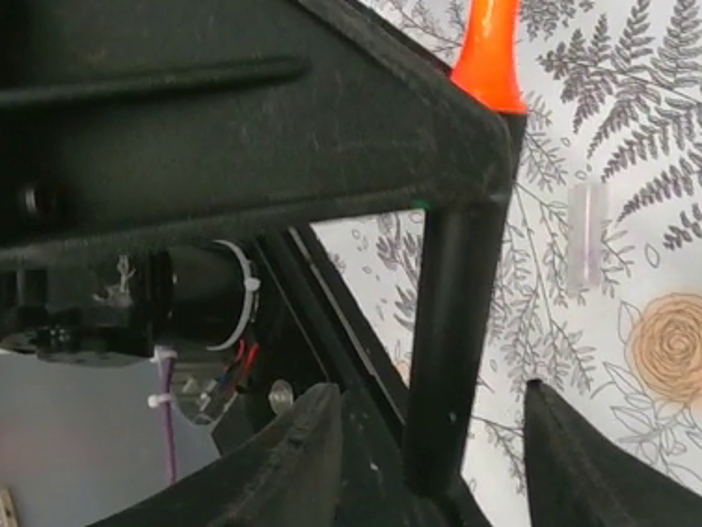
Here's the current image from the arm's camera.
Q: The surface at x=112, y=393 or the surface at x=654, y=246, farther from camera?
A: surface at x=112, y=393
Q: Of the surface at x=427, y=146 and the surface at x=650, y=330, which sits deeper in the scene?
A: surface at x=650, y=330
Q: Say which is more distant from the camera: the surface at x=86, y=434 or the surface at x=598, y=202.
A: surface at x=86, y=434
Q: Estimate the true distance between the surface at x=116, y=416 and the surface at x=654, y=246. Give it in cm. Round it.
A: 43
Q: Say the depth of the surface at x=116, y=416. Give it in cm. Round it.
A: 56
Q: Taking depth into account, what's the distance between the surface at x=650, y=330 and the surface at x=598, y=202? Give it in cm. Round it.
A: 5
